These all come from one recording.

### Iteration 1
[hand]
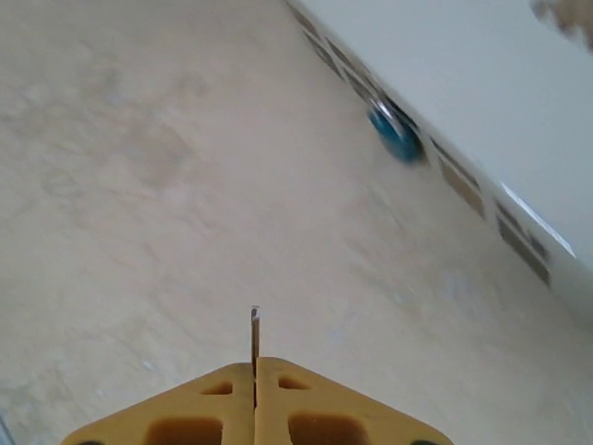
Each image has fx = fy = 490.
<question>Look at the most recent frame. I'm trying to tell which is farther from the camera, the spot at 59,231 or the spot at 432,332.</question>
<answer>spot at 59,231</answer>

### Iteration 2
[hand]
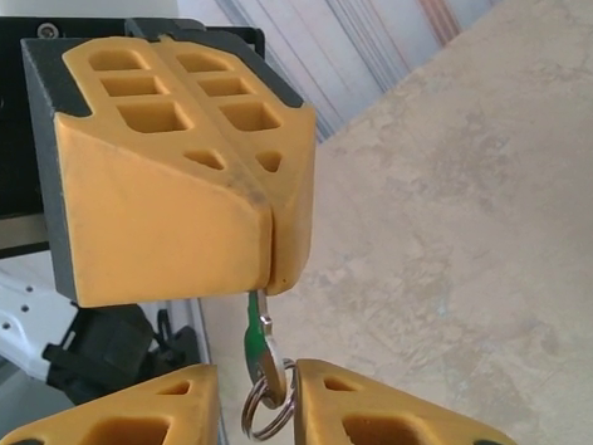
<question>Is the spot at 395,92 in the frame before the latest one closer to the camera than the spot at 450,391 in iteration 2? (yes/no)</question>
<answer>Yes</answer>
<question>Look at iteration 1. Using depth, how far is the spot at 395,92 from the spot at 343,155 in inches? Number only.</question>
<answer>3.8</answer>
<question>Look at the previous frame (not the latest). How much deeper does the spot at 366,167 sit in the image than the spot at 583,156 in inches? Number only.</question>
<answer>4.7</answer>
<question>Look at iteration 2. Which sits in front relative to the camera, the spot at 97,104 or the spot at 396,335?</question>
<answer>spot at 97,104</answer>
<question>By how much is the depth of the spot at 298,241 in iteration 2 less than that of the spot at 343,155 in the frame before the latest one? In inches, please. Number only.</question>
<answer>7.8</answer>
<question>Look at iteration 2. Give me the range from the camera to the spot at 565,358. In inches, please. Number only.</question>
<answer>12.3</answer>
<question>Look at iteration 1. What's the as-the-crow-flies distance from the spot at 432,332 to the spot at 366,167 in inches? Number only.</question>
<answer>3.5</answer>
